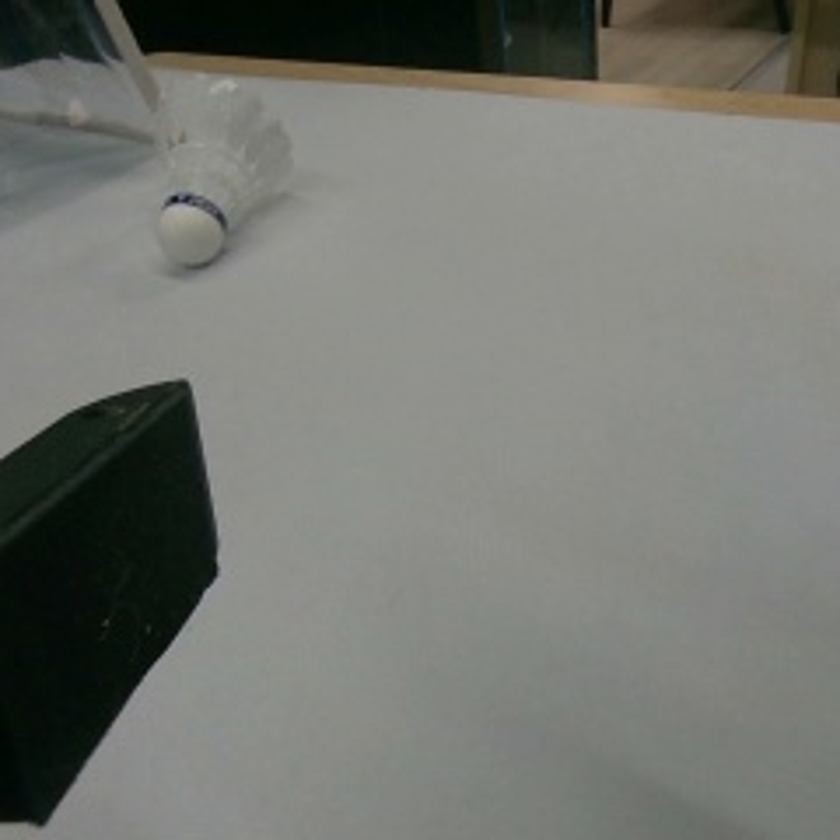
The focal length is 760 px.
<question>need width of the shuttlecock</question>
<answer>52 mm</answer>
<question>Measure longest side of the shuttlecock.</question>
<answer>73 mm</answer>
